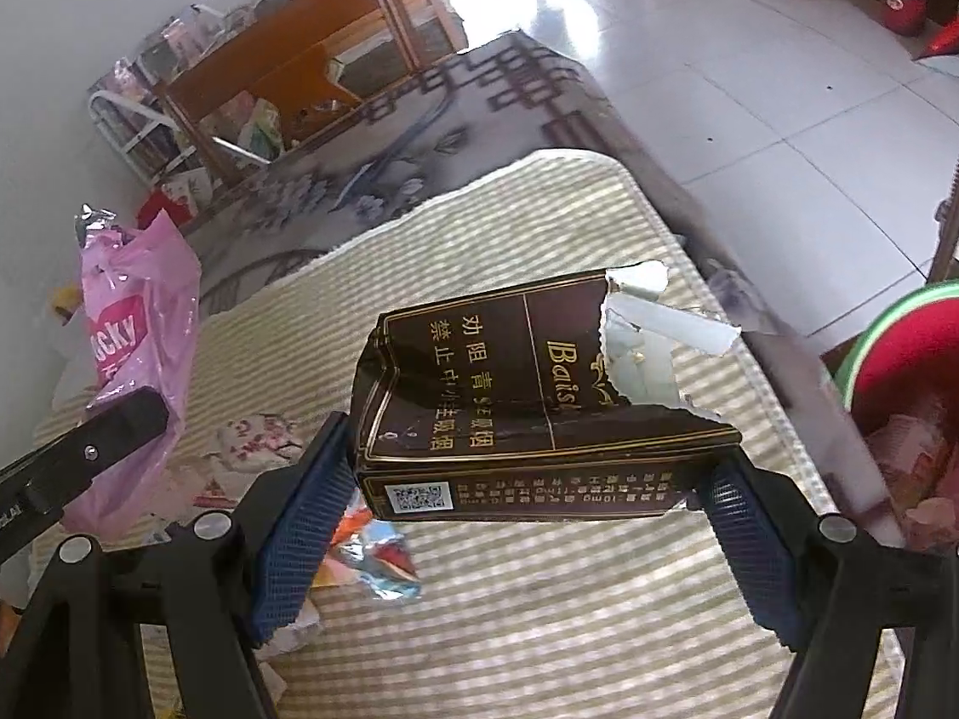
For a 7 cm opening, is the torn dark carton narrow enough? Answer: yes
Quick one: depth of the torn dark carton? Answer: 10.5 cm
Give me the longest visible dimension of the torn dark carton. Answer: 6.9 cm
